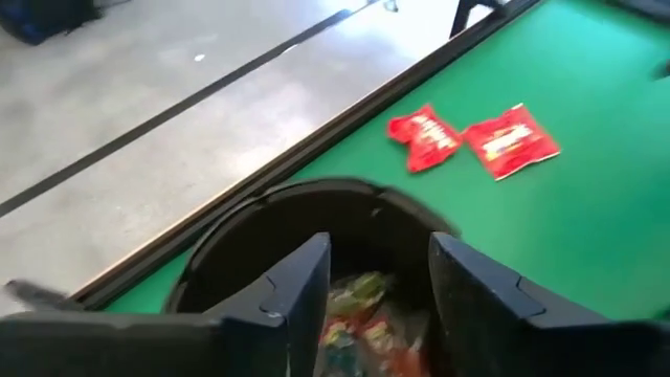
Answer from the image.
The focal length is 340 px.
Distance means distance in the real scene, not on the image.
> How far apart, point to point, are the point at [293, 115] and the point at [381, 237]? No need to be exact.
The straight-line distance between the point at [293, 115] and the point at [381, 237] is 57 inches.
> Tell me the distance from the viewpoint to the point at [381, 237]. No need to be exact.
Seen from the camera, the point at [381, 237] lies at a depth of 9 inches.
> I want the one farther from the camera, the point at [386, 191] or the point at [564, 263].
From the camera's viewpoint, the farther of the point at [386, 191] and the point at [564, 263] is the point at [564, 263].
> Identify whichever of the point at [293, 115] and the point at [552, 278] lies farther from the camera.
Ranking the point at [293, 115] and the point at [552, 278] by depth, the farther comes out as the point at [293, 115].
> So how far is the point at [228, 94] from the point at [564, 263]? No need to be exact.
Straight-line distance, the point at [228, 94] to the point at [564, 263]: 66 inches.
